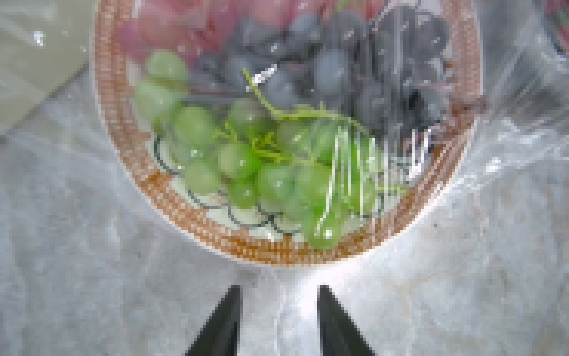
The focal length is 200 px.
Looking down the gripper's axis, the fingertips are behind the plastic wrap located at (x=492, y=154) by 73 millimetres.
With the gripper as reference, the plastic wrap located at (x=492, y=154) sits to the right.
